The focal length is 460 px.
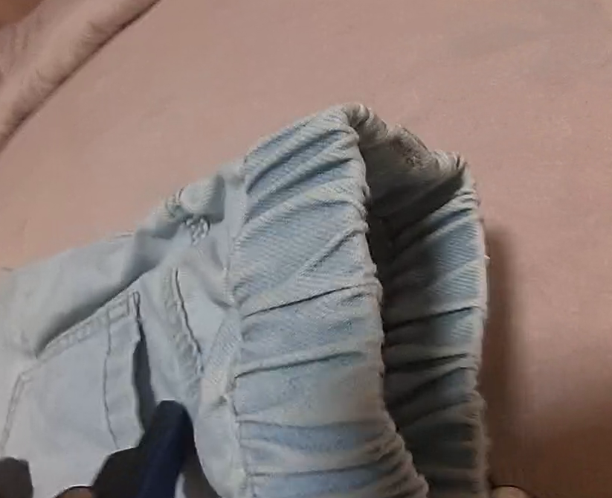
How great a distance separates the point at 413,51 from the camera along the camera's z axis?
183 mm

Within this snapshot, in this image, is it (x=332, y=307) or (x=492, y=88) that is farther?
(x=492, y=88)

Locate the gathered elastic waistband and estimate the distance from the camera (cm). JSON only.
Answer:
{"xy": [338, 348], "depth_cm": 6.9}

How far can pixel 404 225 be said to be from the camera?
9.9 centimetres

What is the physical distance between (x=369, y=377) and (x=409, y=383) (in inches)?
0.95

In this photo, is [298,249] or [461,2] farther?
[461,2]

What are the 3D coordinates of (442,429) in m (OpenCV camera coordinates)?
(0.026, 0.034, 0.080)

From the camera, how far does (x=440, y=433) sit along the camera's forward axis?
80mm

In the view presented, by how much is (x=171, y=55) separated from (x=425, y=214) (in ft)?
1.178

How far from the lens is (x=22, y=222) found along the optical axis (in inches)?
15.70

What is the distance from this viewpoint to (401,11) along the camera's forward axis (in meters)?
0.208

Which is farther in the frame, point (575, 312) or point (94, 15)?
point (94, 15)

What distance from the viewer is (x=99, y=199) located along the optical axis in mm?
292

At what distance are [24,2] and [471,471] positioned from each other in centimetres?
170.9

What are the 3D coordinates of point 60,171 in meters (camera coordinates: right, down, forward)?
(-0.237, -0.080, 0.397)

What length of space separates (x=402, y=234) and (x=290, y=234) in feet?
0.103

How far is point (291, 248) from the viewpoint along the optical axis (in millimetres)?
77

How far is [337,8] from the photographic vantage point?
24.9 centimetres
